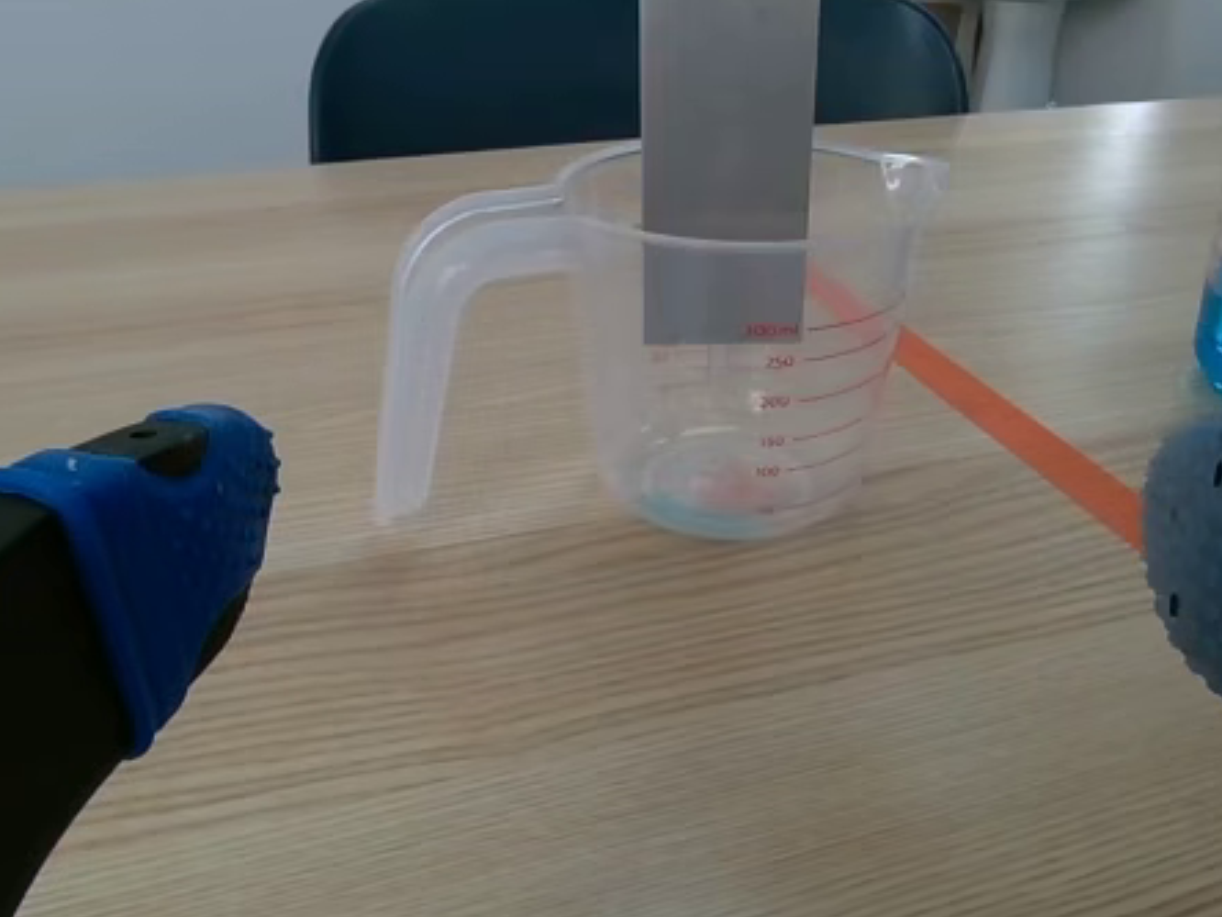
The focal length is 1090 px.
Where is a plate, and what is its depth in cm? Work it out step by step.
Position in the image: (733, 56)
Endpoints: (639, 70), (816, 70)
Apparent size = 816 - 639 = 177 px
True size ~ 4.2 cm
Depth = focal length * true size / apparent size = 1090 * 4.2 / 177 = 25.9 cm
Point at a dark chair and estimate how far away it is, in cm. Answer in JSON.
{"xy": [593, 56], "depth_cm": 71.8}
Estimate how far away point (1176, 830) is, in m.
0.197
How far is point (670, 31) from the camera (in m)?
0.255
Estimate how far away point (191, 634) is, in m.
0.100
